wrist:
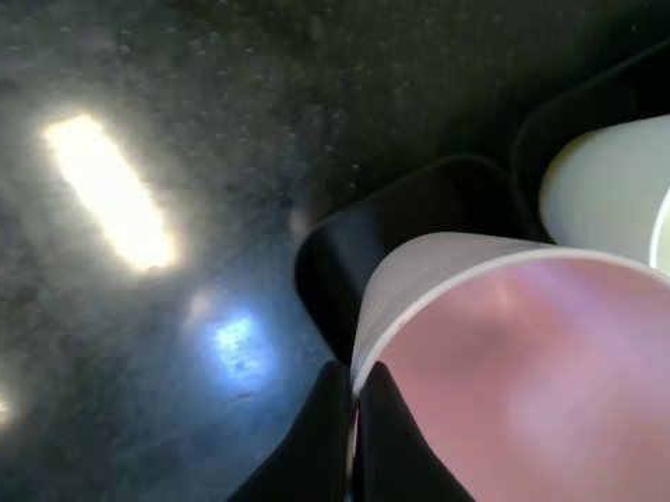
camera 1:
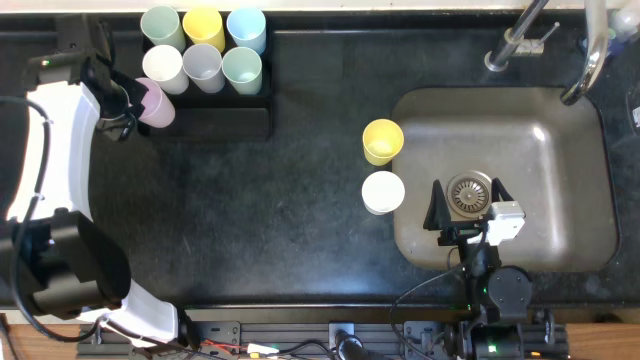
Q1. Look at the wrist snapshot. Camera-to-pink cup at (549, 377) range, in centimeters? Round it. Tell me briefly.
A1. About 13 cm.

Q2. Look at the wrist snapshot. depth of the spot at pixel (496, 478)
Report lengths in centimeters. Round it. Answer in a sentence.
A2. The spot at pixel (496, 478) sits about 12 cm away.

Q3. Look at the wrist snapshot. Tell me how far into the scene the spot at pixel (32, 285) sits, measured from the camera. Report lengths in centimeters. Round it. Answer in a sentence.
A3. Its depth is about 19 cm.

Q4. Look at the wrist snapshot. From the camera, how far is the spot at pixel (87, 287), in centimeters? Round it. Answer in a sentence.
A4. The depth is 20 cm.

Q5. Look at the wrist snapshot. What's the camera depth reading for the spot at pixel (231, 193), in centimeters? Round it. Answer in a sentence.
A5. I'd estimate 19 cm.

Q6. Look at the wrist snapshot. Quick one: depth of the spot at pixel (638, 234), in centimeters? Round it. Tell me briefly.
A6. 13 cm or so.

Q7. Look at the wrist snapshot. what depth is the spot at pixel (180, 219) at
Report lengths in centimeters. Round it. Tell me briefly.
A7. 19 cm from the camera.

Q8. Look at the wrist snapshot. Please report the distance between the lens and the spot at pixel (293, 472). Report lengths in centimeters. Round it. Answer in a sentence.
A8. The spot at pixel (293, 472) sits about 6 cm away.

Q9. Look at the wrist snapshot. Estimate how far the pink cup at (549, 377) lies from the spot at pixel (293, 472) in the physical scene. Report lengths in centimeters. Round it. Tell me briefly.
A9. Estimated: 10 cm.

